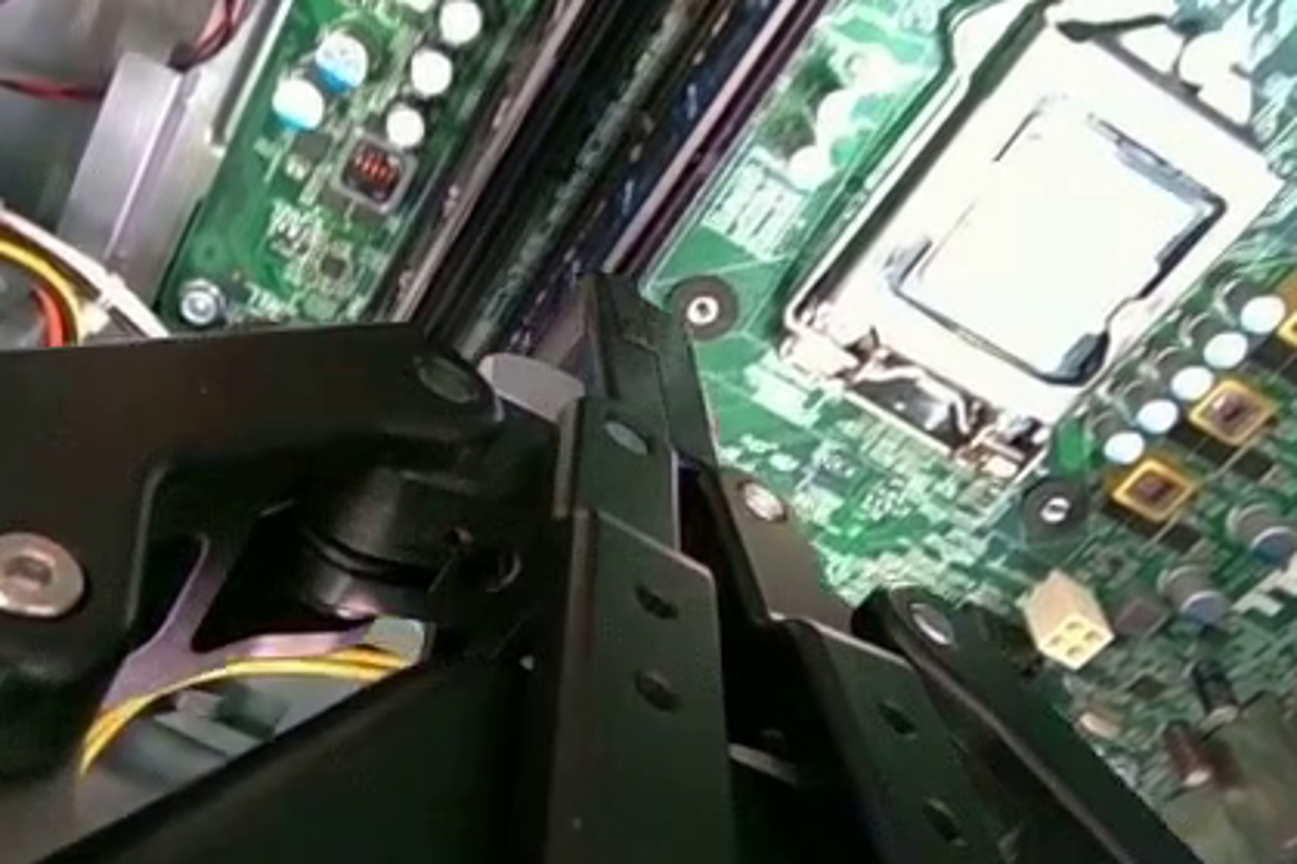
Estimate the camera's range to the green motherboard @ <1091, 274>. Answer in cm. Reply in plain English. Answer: Along the camera's viewing axis, the green motherboard @ <1091, 274> is 19.0 cm out.
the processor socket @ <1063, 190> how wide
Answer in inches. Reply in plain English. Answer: The span of the processor socket @ <1063, 190> from edge to edge is 2.6 in.
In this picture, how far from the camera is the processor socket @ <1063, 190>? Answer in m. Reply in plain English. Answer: The processor socket @ <1063, 190> has a depth from the camera of 0.183 m.
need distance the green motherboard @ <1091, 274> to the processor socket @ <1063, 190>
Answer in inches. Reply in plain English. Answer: As the crow flies, the green motherboard @ <1091, 274> to the processor socket @ <1063, 190> is 0.6 in.
